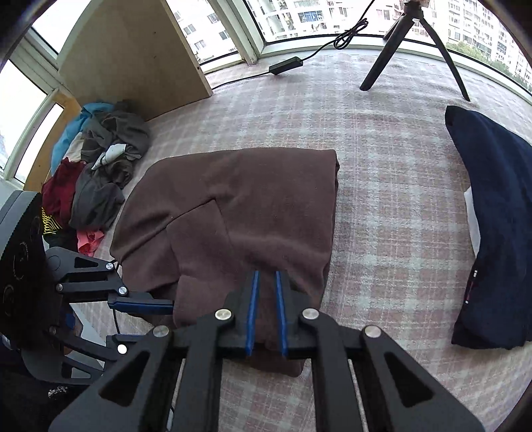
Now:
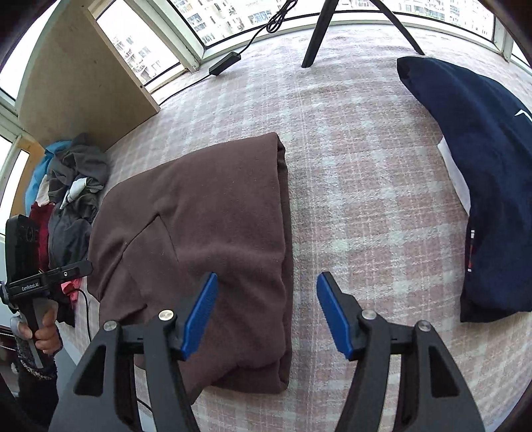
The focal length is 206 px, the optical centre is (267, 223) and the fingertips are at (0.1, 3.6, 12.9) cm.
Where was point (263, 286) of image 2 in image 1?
[310, 282]
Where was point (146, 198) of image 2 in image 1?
[201, 180]
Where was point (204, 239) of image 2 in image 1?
[261, 231]
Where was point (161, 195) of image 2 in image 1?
[218, 181]
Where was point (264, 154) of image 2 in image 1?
[324, 168]
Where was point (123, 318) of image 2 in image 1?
[156, 288]
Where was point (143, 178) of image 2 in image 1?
[196, 159]
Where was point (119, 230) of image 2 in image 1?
[166, 203]
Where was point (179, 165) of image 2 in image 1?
[239, 157]
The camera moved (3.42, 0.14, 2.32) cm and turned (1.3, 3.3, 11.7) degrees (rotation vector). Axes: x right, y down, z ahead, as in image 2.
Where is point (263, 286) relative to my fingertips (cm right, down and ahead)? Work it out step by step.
Same point in image 1: (310, 282)
Lens distortion: small
Corrected for the turn = (310, 282) rotated by (-1.3, -3.3, -11.7) degrees = (309, 278)
Parallax in x = 309 - 263 = 46 px
Pixels from centre = 309 - 267 = 42 px
Depth = (focal length × move right - pixels from centre × move ahead) / parallax = (206 × 3.42 - 42 × 2.32) / 46 = (704.52 - 97.44) / 46 = 607.08 / 46 = 13.2 cm
Right of the camera ≈ -0.3 cm
Down from the camera ≈ 4.2 cm
From the fingertips = (right, down, depth) - fingertips = (-0.3, 4.2, 13.2) - (0.1, 3.6, 12.9) = (-0.4, 0.6, 0.3) cm
Between the fingers? yes
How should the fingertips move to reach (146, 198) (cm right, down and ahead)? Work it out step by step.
Same point in image 1: (201, 180)
Lens distortion: too large to triangulate
Estimated depth ≈ 18.0 cm
Right of the camera ≈ -12.1 cm
Down from the camera ≈ -2.5 cm
From the fingertips = (right, down, depth) - fingertips = (-12.1, -2.5, 18.0) - (0.1, 3.6, 12.9) = (-12.2, -6.1, 5.1) cm
Between the fingers? no
